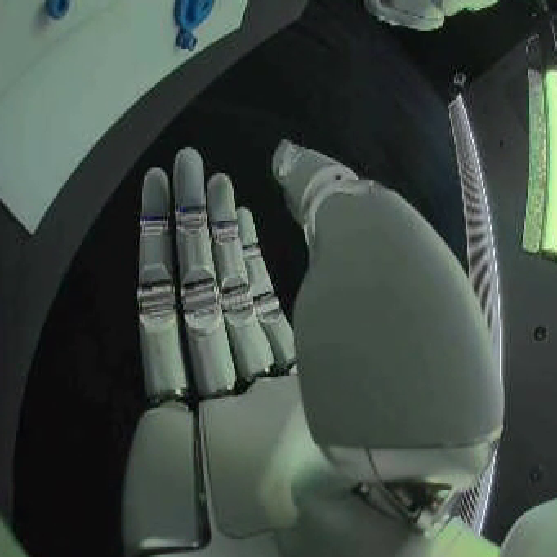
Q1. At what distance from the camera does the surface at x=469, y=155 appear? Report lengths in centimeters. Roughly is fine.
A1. The depth is 148 cm.

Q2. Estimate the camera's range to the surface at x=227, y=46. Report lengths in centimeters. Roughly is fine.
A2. I'd estimate 31 cm.

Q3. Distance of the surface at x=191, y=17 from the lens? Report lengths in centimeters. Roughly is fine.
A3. Its depth is about 16 cm.

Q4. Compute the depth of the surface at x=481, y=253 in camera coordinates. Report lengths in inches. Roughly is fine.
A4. It's 45 in away.

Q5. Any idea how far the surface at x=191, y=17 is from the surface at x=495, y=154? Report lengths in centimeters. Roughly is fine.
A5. Just about 236 cm.

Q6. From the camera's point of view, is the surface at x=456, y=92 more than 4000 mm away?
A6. no

